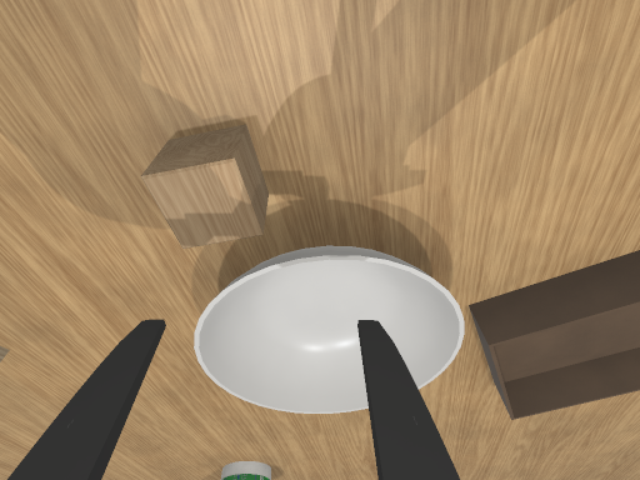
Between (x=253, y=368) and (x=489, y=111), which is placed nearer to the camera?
(x=489, y=111)

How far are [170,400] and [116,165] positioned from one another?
266 millimetres

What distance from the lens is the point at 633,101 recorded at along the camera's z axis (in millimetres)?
174

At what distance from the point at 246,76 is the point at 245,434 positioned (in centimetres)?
40.2

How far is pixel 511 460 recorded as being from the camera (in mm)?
506

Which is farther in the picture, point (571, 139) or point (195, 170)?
point (571, 139)

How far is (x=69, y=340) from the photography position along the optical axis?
27.7 centimetres

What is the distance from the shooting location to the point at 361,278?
0.24m

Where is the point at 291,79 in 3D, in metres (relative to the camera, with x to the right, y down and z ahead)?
(-0.013, -0.076, 0.160)

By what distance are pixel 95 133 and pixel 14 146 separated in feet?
0.14

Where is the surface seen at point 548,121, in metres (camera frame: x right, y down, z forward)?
(0.121, -0.063, 0.179)

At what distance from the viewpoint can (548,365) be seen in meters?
0.33

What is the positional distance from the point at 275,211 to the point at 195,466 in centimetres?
44.3

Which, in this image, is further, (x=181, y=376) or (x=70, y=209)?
(x=181, y=376)

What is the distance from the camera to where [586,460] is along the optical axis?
0.52 m

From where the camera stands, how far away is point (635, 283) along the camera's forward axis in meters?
0.23

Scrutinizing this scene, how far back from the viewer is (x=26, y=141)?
0.568 ft
